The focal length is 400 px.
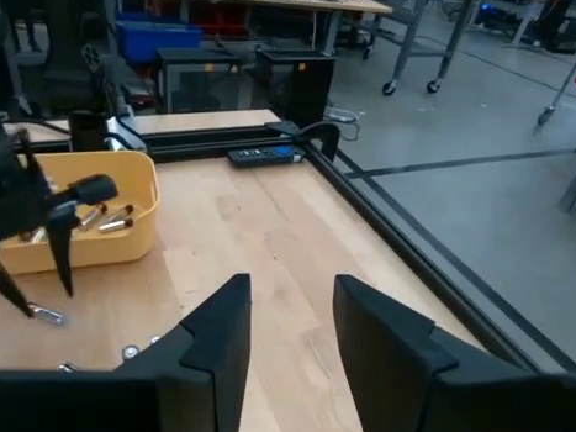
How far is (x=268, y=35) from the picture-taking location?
10.458ft

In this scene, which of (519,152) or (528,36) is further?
(528,36)

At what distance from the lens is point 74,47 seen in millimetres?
485

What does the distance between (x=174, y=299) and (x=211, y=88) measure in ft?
6.986

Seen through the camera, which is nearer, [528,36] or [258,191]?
[258,191]

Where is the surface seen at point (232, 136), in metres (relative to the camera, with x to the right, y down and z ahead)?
(-0.101, -0.142, 0.711)

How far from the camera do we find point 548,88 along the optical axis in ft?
14.781

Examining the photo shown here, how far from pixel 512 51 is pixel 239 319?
665.9 centimetres

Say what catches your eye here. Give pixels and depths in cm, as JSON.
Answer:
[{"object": "yellow tray", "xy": [93, 216], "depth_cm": 48.8}]

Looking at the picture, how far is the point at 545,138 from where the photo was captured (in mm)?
3363

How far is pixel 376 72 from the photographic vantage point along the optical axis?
413.8cm

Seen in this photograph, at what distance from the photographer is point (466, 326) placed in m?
0.466

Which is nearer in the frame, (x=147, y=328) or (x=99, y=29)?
(x=147, y=328)

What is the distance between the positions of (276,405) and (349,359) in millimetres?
294

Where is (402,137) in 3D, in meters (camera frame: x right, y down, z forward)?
(0.816, -0.561, 2.933)

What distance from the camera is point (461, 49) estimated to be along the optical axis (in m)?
5.341

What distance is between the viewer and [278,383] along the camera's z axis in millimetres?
370

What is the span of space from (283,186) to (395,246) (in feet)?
0.644
